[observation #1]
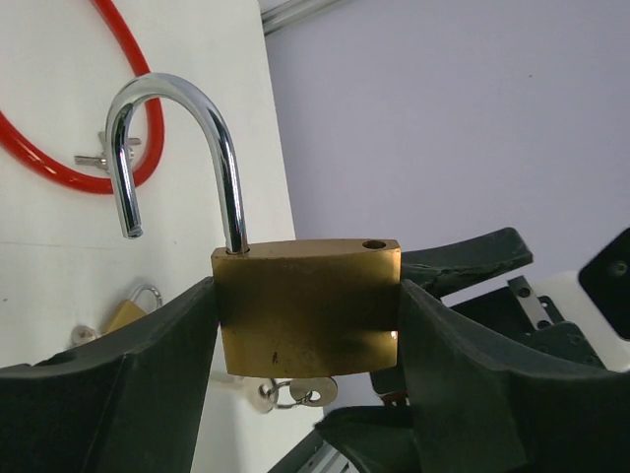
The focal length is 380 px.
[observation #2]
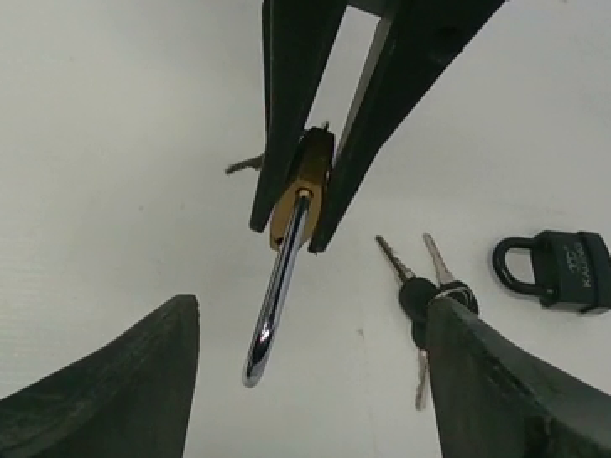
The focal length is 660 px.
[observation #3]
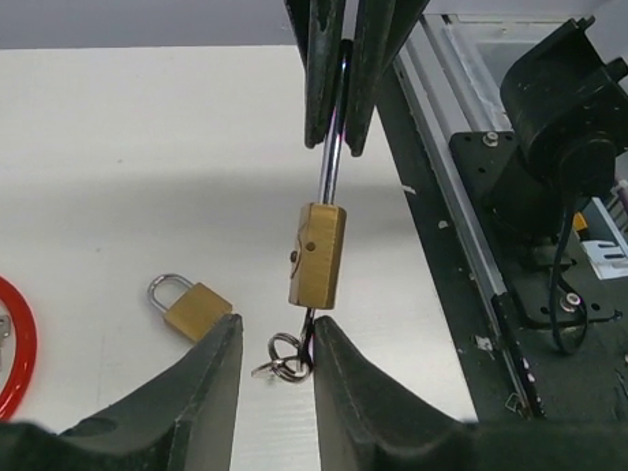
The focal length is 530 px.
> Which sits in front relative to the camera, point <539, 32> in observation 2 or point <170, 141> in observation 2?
point <170, 141> in observation 2
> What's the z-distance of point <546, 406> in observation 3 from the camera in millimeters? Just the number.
347
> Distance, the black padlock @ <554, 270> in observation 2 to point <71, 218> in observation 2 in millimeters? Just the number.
305
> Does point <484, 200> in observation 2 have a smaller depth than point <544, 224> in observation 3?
No
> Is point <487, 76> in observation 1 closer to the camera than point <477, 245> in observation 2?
No
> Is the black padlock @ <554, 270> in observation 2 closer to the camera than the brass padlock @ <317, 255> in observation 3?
No
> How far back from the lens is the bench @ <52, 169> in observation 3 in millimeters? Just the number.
432
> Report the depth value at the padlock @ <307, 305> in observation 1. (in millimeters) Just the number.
133
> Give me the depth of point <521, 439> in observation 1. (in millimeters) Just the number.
63
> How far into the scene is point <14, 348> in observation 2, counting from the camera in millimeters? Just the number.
306
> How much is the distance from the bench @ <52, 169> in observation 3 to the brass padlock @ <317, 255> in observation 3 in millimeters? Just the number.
377
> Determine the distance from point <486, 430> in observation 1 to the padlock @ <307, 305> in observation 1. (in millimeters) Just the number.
71
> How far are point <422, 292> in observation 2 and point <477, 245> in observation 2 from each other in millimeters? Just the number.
72
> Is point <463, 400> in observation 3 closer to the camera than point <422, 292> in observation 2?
Yes
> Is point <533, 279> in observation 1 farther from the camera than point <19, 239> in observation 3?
Yes
